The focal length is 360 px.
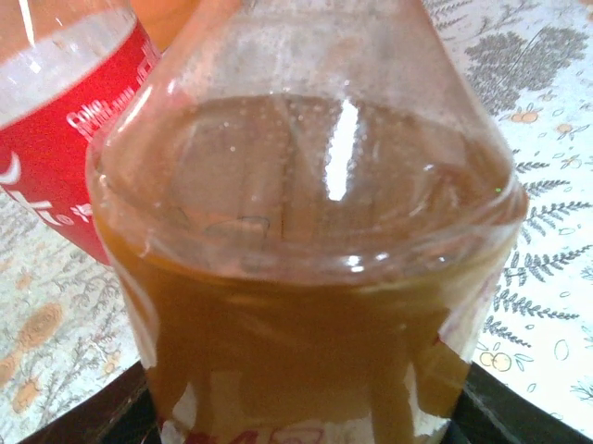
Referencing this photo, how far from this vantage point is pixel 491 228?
21.5cm

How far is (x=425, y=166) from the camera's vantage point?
0.803 ft

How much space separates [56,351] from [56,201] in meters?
0.213

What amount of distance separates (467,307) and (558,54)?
0.772 feet

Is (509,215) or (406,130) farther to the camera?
(406,130)

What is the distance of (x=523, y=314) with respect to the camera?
0.593 feet

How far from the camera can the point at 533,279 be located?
18.9cm

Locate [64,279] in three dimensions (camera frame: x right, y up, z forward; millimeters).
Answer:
(-202, -51, 311)

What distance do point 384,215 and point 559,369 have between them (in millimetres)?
116

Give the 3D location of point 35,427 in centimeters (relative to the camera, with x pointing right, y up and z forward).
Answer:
(-16.8, -13.3, 23.0)

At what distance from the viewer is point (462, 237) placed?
213 mm

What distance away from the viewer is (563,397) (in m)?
0.155

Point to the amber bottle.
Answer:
[306, 277]

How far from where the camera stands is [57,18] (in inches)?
3.41

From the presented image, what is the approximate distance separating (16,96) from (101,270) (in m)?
0.248

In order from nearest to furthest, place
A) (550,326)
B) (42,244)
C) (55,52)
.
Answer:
1. (55,52)
2. (550,326)
3. (42,244)

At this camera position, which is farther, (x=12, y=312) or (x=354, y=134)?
(x=12, y=312)

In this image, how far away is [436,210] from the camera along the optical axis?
226 mm
